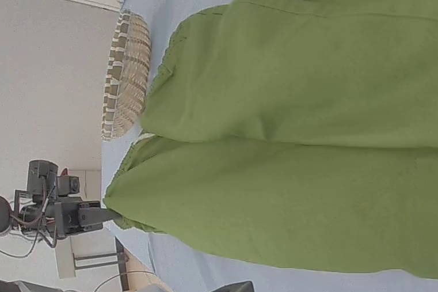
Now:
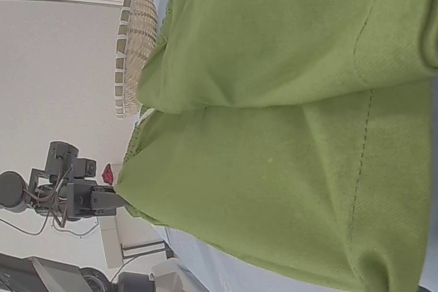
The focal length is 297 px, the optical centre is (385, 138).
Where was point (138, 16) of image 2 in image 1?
[135, 43]
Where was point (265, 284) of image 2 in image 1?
out of view
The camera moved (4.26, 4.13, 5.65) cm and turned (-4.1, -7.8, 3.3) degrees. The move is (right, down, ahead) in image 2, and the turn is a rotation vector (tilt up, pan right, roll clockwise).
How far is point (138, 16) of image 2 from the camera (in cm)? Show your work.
Match in image 1: (135, 43)
Lens distortion: too large to triangulate
Estimated depth ≈ 42.6 cm
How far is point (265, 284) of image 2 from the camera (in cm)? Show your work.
Match in image 1: out of view, so can't triangulate
Estimated depth ≈ 20.2 cm
